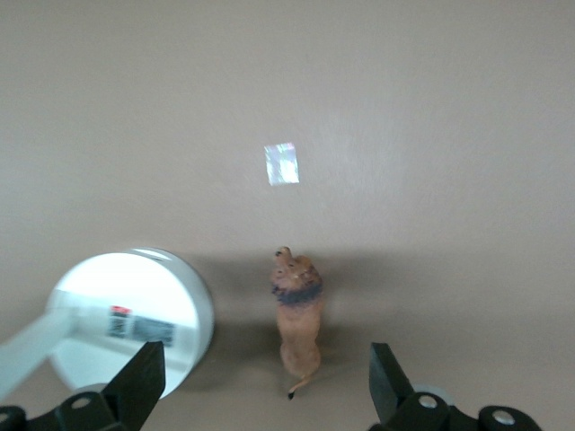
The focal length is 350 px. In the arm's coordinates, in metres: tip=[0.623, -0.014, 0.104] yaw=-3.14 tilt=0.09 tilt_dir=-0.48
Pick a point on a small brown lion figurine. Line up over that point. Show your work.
Small brown lion figurine: pixel (296, 280)
Spot straight below the gripper: (281, 310)
Gap right in the image ≈ 0.011 m
Gap up in the image ≈ 0.023 m
Image right, in the arm's axes = (cos(yaw), sin(yaw)) = (cos(-3.14), sin(-3.14)) = (-1.000, -0.002)
Image up, in the arm's axes = (-sin(yaw), cos(yaw)) = (0.002, -1.000)
Move = gap right × image right + gap up × image up = 0.011 × (-1.000, -0.002) + 0.023 × (0.002, -1.000) = (-0.011, -0.023) m
Goal = tip + move = (0.623, -0.014) + (-0.011, -0.023) = (0.612, -0.037) m
Length of the move = √((-0.011)² + (-0.023)²) = 0.025 m
Lined up already (within 0.02 m)? 0.025 ≥ 0.02, so no
